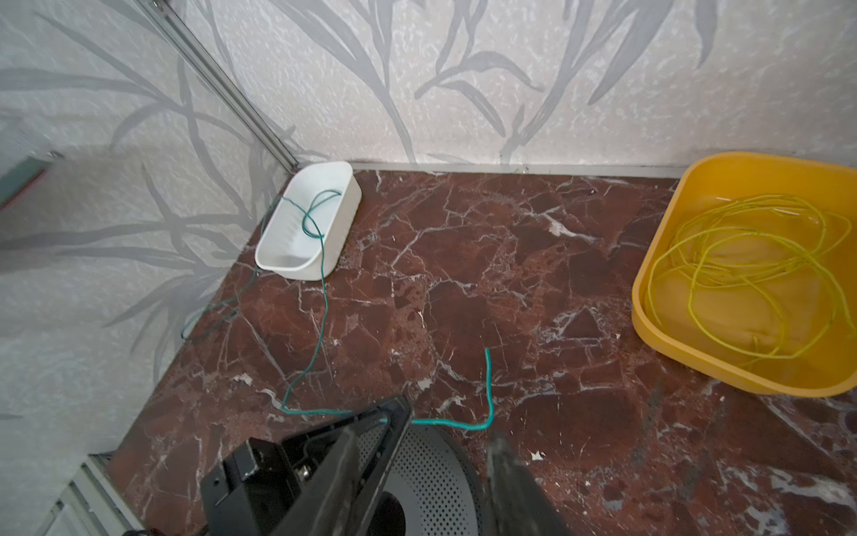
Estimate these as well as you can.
Exercise: find the lateral displacement from the fingertips to the gray spool. (Unit: centimetres) Leave out the unit. Count right as positive.

1.8

End effector frame, image vertical: up or down toward the gray spool?

down

How far should the end effector advance along its axis to be level with the gray spool (centimetres)? Leave out the unit.

12.1

